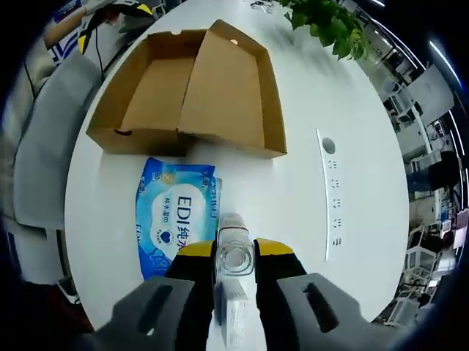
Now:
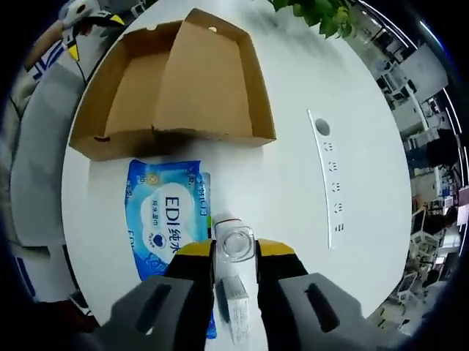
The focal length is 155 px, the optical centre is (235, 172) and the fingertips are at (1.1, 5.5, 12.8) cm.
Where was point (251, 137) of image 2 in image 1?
[264, 149]
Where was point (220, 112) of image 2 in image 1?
[238, 122]
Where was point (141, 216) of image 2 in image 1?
[151, 212]
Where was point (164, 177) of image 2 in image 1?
[179, 177]
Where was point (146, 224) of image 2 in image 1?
[156, 220]
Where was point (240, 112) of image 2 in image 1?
[256, 125]
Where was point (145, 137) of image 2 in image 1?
[164, 137]
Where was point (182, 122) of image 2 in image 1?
[206, 128]
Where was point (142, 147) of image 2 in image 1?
[159, 146]
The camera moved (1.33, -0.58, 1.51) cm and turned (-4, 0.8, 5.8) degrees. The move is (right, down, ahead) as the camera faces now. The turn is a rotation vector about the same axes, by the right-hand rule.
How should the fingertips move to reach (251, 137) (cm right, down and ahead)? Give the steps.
Match in image 1: (264, 149)
Lens distortion: small
Without the rotation = (264, 149) rotated by (4, -0.8, -5.8) degrees = (259, 135)
Shift in x = 259 - 251 = 8 px, too small to triangulate
Depth ~ 19.7 cm
Right of the camera ~ 2.2 cm
Down from the camera ~ -4.6 cm
From the fingertips = (right, down, depth) - fingertips = (2.2, -4.6, 19.7) - (1.1, 5.5, 12.8) = (1.1, -10.1, 6.9) cm
Is that point where the fingertips would close? no
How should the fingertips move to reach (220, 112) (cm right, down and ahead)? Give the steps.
Match in image 1: (238, 122)
Lens distortion: small
Without the rotation = (238, 122) rotated by (4, -0.8, -5.8) degrees = (230, 110)
Shift in x = 230 - 220 = 10 px
Pixels from centre = 230 - 235 = -5 px
Depth = (focal length * move right - pixels from centre * move ahead) / shift = (155 * 1.33 - (-5) * 1.51) / 10 = (206.15 - (-7.55)) / 10 = 213.7 / 10 = 21.4 cm
Right of the camera ~ -2.1 cm
Down from the camera ~ -8.9 cm
From the fingertips = (right, down, depth) - fingertips = (-2.1, -8.9, 21.4) - (1.1, 5.5, 12.8) = (-3.2, -14.4, 8.6) cm
Is that point where the fingertips would close? no
